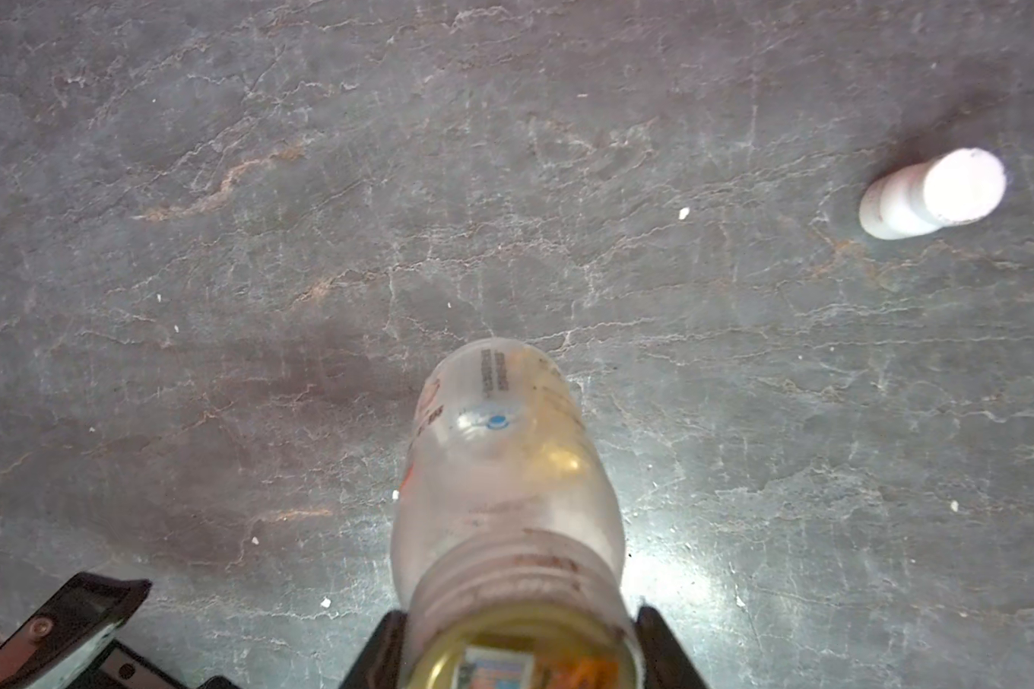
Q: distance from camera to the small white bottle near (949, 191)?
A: 23.4 centimeters
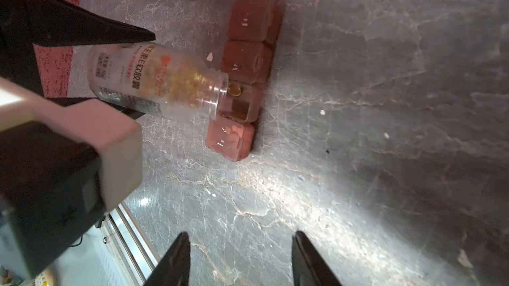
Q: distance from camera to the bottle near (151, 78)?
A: 14.5 centimeters
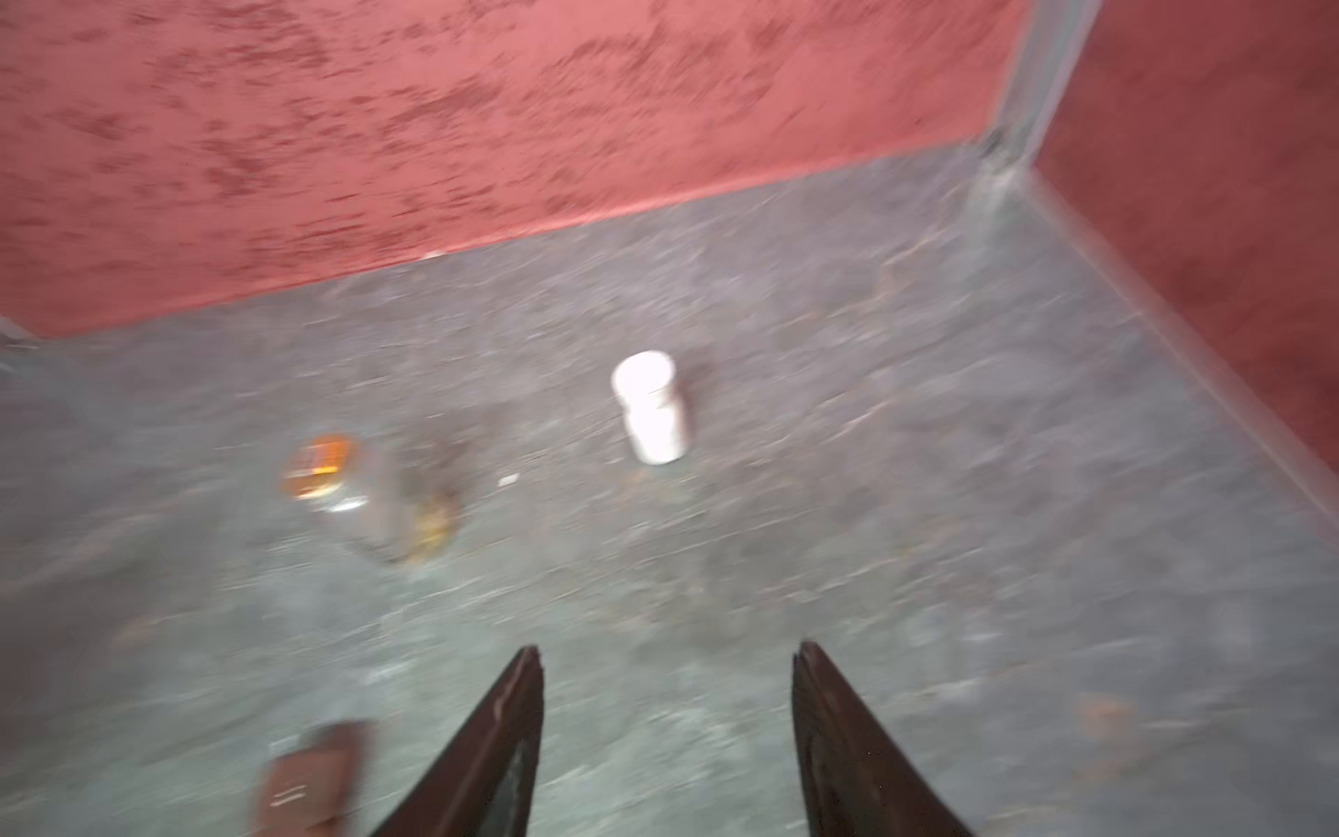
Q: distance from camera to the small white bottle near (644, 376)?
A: 27.3 centimeters
